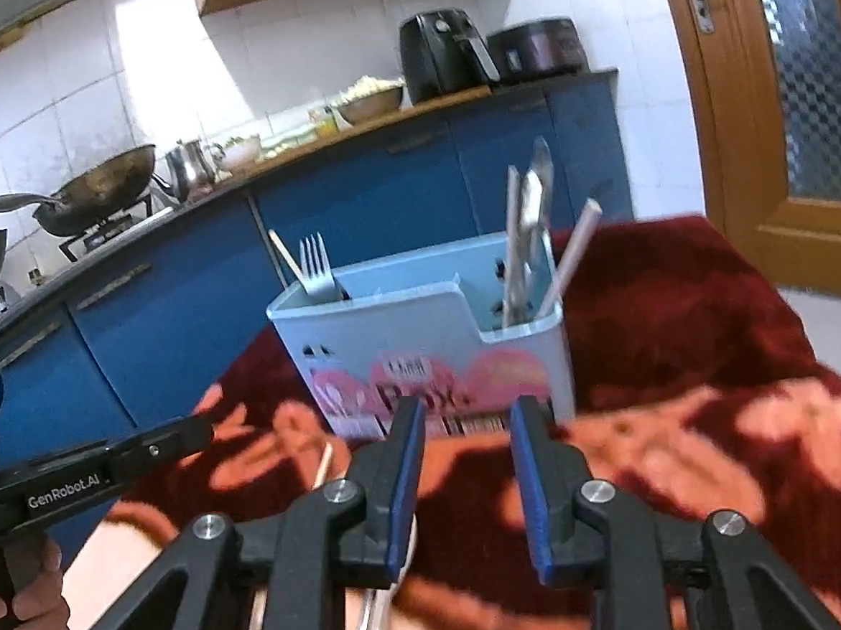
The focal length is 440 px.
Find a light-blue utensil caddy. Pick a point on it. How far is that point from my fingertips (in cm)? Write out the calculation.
Where the fingertips would meet: pixel (468, 418), depth ≈ 12.9 cm
Light-blue utensil caddy: pixel (417, 325), depth ≈ 25.0 cm
Ahead = object depth − fingertip depth = 25.0 − 12.9 = 12.1 cm
Right of the fingertips ≈ -2.8 cm
Down from the fingertips ≈ -2.0 cm
Distance = √(ahead² + right² + down²) = √(12.1² + (-2.8)² + (-2.0)²) = 12.6 cm
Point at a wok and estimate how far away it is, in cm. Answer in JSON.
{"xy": [105, 189], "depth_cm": 61.0}
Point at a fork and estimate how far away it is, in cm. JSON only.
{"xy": [321, 286], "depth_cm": 32.5}
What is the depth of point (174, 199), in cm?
94.8
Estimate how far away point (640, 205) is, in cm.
152.7
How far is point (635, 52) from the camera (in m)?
1.23
